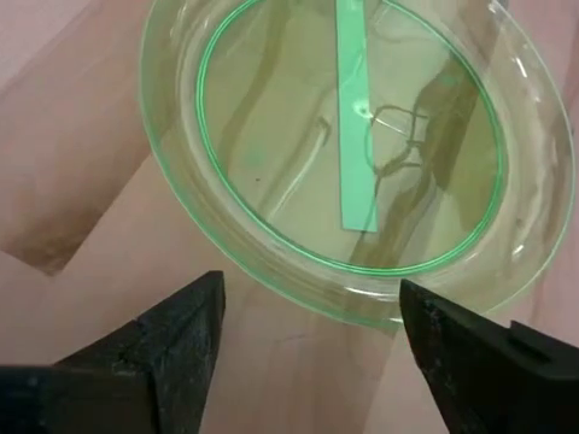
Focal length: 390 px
> point <33, 353> or point <427, 215> nearer to camera
(1) point <33, 353>
(2) point <427, 215>
1
> Compute the norm of the vector from point <37, 182> to point <208, 204>.
(1) 4.7 cm
(2) 2.3 cm
1
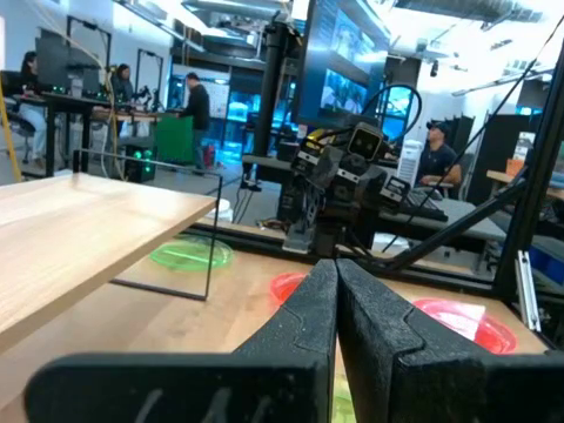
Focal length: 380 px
> point <41, 119> or point <69, 267> nearer to camera
(1) point <69, 267>
(2) point <41, 119>
1
> Compute the norm of the vector from point <316, 67> to point <530, 269>.
(1) 278.4 cm
(2) 72.5 cm
(3) 142.1 cm
(4) 37.0 cm
2
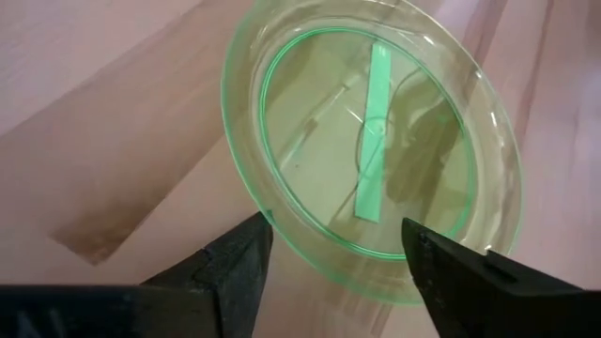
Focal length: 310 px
> point <244, 103> or point <455, 127> nearer to camera
(1) point <244, 103>
(2) point <455, 127>
1
> Compute the norm of the vector from point <234, 231> to point <244, 103>.
(1) 4.7 cm
(2) 6.9 cm
1
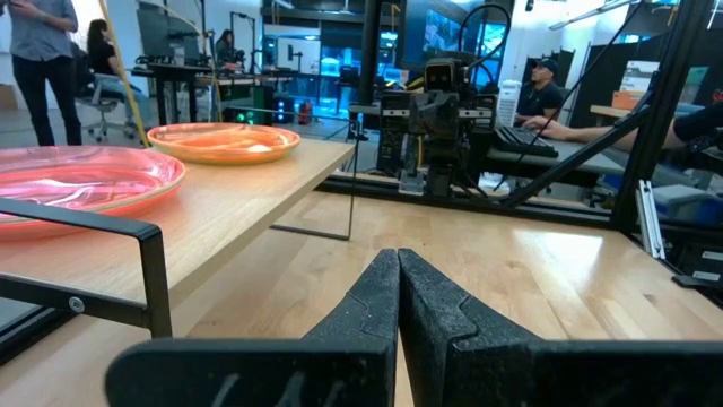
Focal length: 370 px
> point <276, 98> or point <149, 77> nearer to camera
(1) point <149, 77>
(2) point <276, 98>
1
> Compute the norm of the vector from point <487, 313> to point <532, 102>.
(1) 260.2 cm
(2) 123.8 cm
(3) 377.2 cm
(4) 179.5 cm
3
